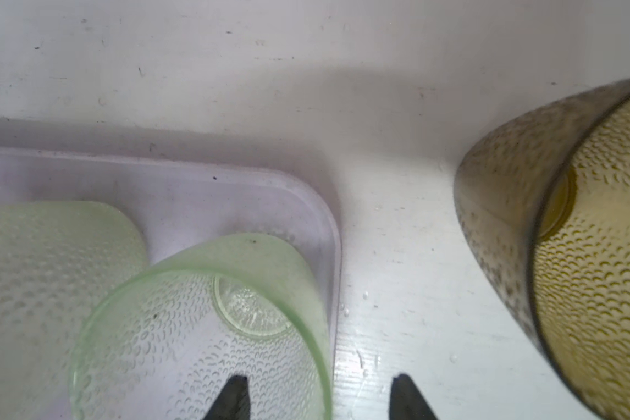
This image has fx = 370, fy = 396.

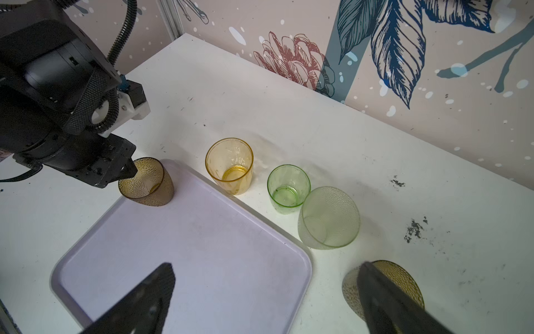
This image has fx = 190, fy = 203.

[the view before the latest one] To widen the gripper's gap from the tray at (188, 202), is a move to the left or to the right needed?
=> right
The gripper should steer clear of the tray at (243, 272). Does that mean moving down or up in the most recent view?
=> up
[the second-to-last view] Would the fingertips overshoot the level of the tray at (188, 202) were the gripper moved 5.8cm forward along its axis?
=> No.
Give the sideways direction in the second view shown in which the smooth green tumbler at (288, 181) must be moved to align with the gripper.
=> left
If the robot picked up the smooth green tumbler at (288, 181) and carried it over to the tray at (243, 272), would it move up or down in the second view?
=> down
